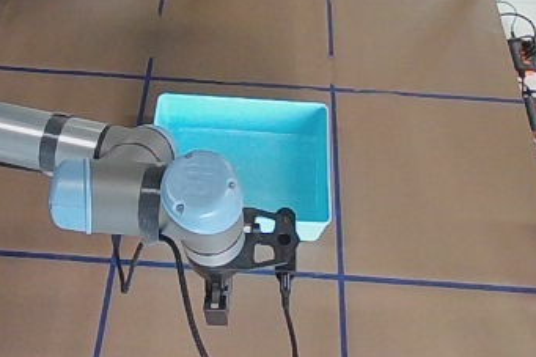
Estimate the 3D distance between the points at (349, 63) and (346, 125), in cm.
16.0
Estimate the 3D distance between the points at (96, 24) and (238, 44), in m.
0.33
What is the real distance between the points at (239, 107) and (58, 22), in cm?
51.1
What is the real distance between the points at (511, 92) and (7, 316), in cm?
107.3
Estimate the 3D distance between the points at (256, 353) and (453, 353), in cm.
31.7
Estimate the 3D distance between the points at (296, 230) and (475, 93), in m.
0.73
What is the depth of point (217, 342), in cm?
94.6
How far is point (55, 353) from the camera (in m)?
0.94
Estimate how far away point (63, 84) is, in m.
1.24
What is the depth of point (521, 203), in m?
1.09
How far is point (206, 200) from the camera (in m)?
0.54
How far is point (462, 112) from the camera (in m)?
1.21
